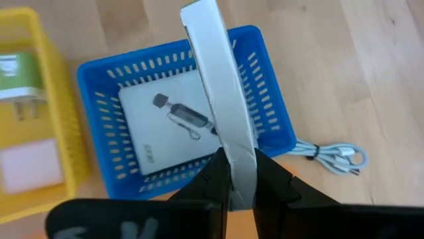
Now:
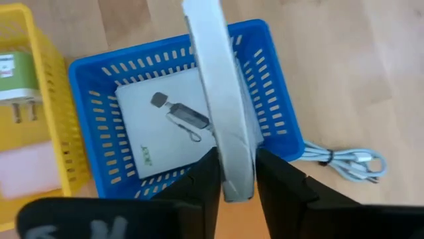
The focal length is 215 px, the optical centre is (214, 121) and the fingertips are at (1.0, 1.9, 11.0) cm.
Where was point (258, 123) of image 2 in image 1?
[253, 121]
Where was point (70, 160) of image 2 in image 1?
[73, 156]
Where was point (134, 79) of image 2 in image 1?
[136, 81]
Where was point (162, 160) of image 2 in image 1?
[164, 158]
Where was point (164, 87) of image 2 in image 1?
[165, 89]
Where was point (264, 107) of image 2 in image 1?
[258, 105]
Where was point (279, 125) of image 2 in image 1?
[272, 121]
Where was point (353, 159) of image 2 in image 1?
[337, 153]
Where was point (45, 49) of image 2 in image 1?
[49, 51]
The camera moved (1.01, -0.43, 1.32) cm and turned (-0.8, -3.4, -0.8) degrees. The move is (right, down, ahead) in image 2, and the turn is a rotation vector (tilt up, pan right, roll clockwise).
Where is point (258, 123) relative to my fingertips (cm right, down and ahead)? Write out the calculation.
Same point in image 1: (253, 121)
Lens distortion: small
With the camera's turn undone = (253, 121) rotated by (0.8, 3.4, 0.8) degrees = (266, 119)
Disparity in x = 266 - 258 = 8 px, too small to triangulate
Depth by eye ≈ 20.1 cm
Right of the camera = (x - centre x) · depth / focal length = (258 - 214) · 20.1 / 215 = 4.1 cm
Down from the camera = (y - centre y) · depth / focal length = (123 - 121) · 20.1 / 215 = 0.2 cm
From the fingertips = (right, down, depth) - fingertips = (4.1, 0.2, 20.1) - (1.0, 1.9, 11.0) = (3.1, -1.7, 9.1) cm
Is that point where the fingertips would close? no
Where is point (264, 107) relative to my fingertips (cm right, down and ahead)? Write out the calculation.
Same point in image 1: (258, 105)
Lens distortion: small
With the camera's turn undone = (258, 105) rotated by (0.8, 3.4, 0.8) degrees = (272, 102)
Disparity in x = 272 - 264 = 8 px, too small to triangulate
Depth by eye ≈ 19.0 cm
Right of the camera = (x - centre x) · depth / focal length = (264 - 214) · 19.0 / 215 = 4.4 cm
Down from the camera = (y - centre y) · depth / focal length = (107 - 121) · 19.0 / 215 = -1.2 cm
From the fingertips = (right, down, depth) - fingertips = (4.4, -1.2, 19.0) - (1.0, 1.9, 11.0) = (3.4, -3.1, 8.0) cm
Is that point where the fingertips would close? no
